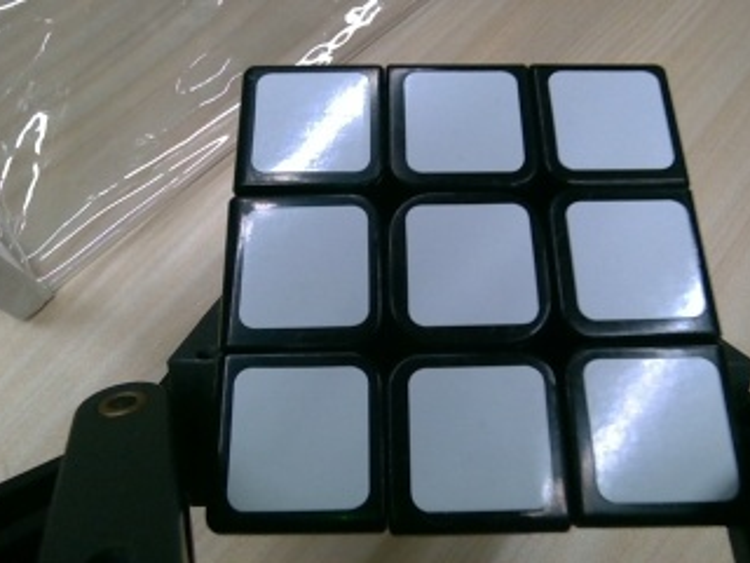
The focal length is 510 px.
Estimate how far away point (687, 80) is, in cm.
17.8
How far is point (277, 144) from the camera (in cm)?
7.4
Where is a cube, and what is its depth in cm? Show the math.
Position in the image: (476, 475)
Edges: (478, 355), (478, 531)
Size in pixels = 531 − 355 = 176 px
Actual size ≈ 2.0 cm
Depth = focal length × actual size ÷ size in pixels = 510 × 2.0 ÷ 176 = 5.8 cm
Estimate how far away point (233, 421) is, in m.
0.062
